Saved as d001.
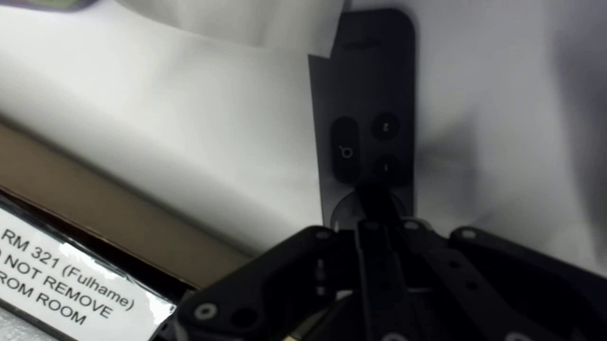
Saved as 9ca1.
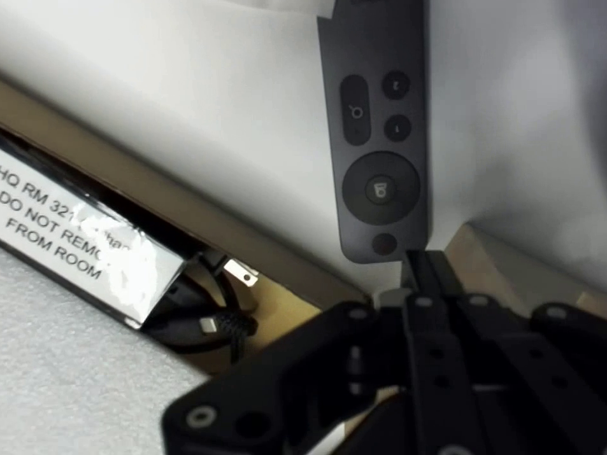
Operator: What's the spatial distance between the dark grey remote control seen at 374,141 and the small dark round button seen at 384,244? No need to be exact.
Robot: 55 millimetres
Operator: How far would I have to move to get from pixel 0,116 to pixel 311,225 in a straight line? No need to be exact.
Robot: 141 millimetres
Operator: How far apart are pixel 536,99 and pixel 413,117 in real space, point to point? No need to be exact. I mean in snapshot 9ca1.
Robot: 59 millimetres
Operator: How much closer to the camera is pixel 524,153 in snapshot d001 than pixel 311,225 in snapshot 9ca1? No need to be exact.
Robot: 74 millimetres
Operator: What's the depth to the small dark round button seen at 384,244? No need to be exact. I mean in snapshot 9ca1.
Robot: 242 millimetres
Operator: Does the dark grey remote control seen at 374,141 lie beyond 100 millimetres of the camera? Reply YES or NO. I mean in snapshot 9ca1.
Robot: YES
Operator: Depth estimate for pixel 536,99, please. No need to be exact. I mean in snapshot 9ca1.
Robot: 213 millimetres
